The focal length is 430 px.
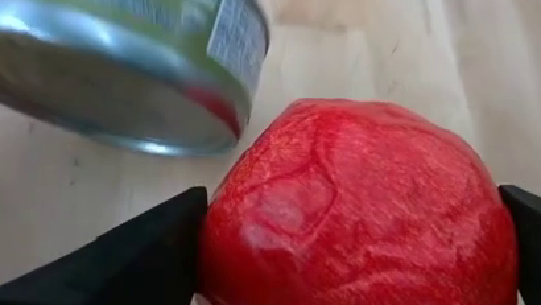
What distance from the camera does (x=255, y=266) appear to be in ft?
0.265

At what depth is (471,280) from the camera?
7.6 cm

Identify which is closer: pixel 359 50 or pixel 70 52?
pixel 70 52

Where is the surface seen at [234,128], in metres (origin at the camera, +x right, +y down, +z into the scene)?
(-0.010, -0.007, 0.126)

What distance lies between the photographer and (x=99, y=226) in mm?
161

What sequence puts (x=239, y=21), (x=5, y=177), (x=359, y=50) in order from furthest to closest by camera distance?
(x=359, y=50), (x=5, y=177), (x=239, y=21)

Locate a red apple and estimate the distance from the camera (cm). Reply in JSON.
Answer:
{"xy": [360, 237], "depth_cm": 7.7}

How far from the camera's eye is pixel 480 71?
0.203 metres

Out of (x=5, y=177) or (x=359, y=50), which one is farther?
(x=359, y=50)

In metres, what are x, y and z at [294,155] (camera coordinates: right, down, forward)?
(0.005, 0.000, 0.087)

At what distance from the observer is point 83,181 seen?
0.542 feet

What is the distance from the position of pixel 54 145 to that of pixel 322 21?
124mm

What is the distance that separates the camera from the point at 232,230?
0.085m

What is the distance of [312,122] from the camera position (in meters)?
0.092

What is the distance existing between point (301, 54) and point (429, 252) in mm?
133

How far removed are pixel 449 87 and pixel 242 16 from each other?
12.6 cm

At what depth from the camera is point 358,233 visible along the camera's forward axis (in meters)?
0.077

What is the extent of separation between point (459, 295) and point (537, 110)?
169 mm
